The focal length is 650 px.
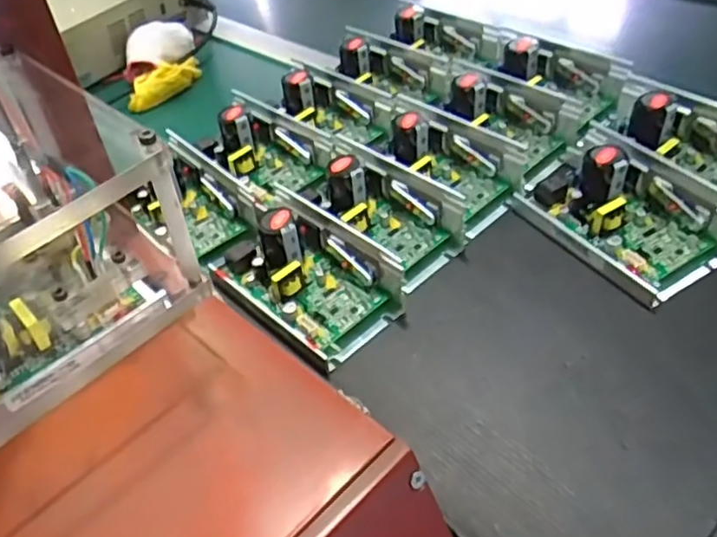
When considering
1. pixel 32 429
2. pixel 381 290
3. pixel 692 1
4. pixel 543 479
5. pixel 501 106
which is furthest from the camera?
pixel 692 1

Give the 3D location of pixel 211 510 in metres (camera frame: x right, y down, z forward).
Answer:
(-0.064, 0.106, 0.281)

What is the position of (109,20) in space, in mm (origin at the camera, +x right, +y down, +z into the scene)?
(-321, -321, 824)

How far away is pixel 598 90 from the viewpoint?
1.939 feet

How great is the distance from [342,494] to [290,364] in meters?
0.07

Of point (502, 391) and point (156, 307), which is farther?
point (502, 391)

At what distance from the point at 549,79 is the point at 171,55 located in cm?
49.1

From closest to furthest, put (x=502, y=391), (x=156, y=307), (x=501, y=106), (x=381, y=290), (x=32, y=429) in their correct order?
1. (x=32, y=429)
2. (x=156, y=307)
3. (x=502, y=391)
4. (x=381, y=290)
5. (x=501, y=106)

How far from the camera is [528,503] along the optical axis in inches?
14.20

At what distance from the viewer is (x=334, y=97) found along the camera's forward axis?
609 mm

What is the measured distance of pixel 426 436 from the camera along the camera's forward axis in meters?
0.39

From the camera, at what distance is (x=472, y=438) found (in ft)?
1.28

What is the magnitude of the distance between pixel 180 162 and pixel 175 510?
0.34m

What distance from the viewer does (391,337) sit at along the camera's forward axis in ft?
1.45

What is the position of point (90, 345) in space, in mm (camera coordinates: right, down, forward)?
(-134, 38, 317)

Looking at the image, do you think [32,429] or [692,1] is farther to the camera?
[692,1]

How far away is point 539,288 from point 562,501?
0.15 meters

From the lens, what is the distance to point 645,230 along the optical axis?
0.48 meters

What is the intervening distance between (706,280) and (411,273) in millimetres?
194

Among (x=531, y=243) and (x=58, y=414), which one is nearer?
(x=58, y=414)

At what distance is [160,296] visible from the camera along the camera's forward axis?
0.34m

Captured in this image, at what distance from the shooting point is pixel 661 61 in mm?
1119

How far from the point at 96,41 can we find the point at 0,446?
2.237 feet
